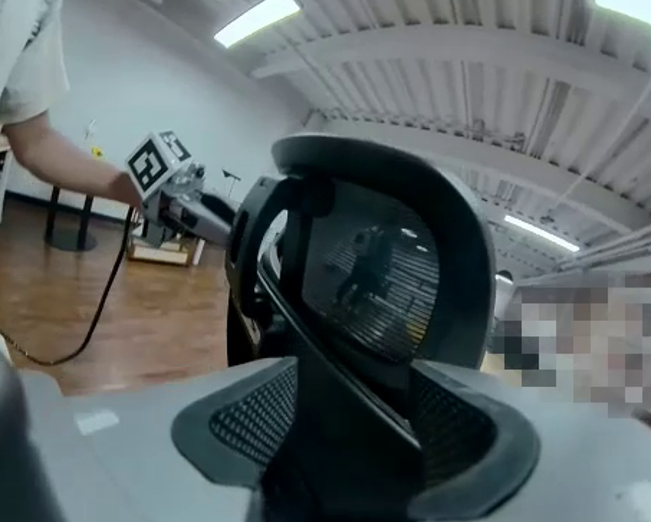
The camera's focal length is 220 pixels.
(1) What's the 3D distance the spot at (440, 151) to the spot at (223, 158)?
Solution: Somewhere around 3.32m.
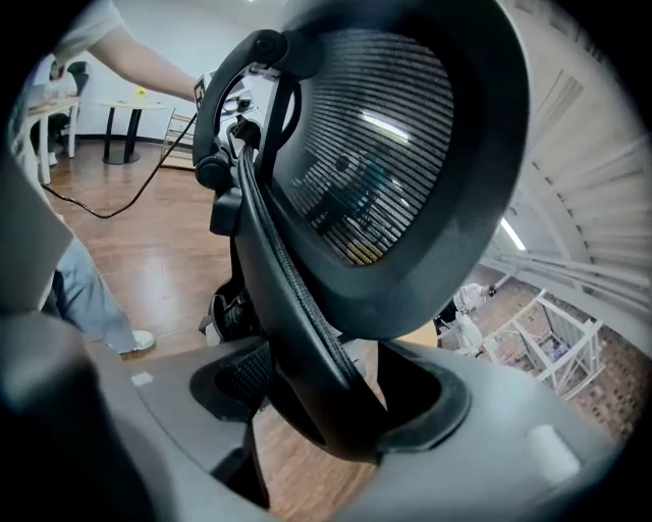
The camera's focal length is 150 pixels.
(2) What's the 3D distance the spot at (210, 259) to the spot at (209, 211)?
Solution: Somewhere around 0.70m.
